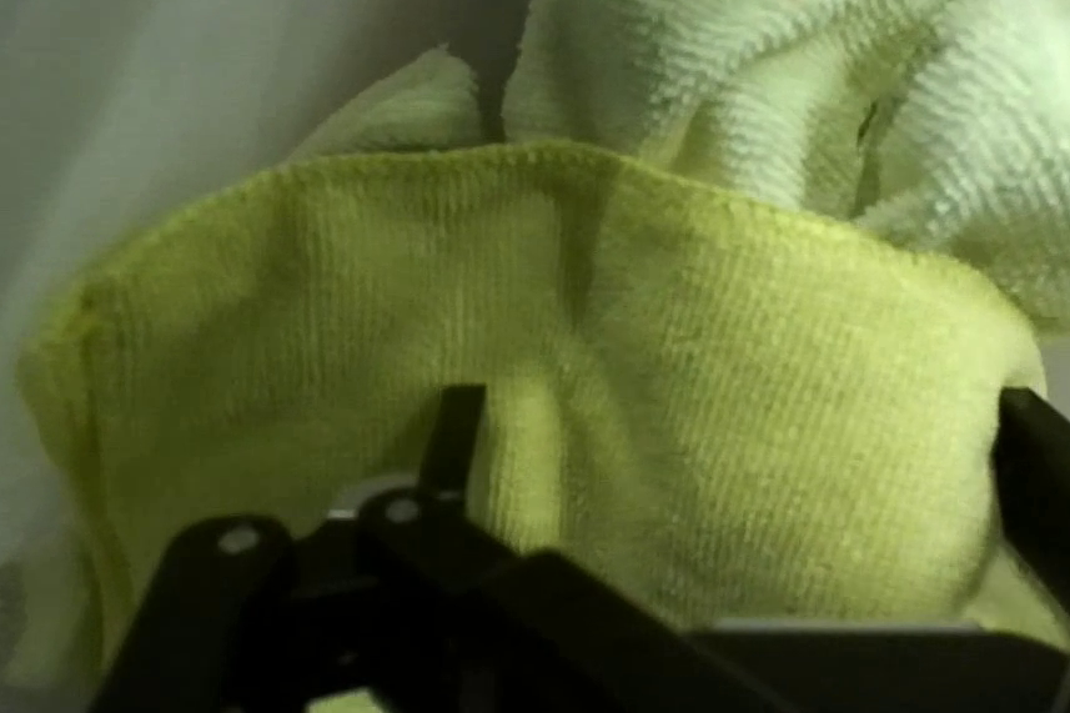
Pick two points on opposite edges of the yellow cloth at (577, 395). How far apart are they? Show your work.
Actual size ≈ 15.1 cm
Endpoints: (32, 404), (1001, 389)
Size in pixels = √((1001 - 32)² + (404 - 389)²) = 969 px
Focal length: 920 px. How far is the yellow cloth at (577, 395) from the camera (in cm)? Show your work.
Distance = focal length × actual size / size in pixels = 920 × 15.1 / 969 = 14.3 cm
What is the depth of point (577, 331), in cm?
14.5
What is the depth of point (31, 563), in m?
0.18
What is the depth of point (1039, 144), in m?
0.12
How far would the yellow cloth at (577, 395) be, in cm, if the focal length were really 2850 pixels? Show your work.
Distance = focal length × actual size / size in pixels = 2850 × 15.1 / 969 = 44.4 cm
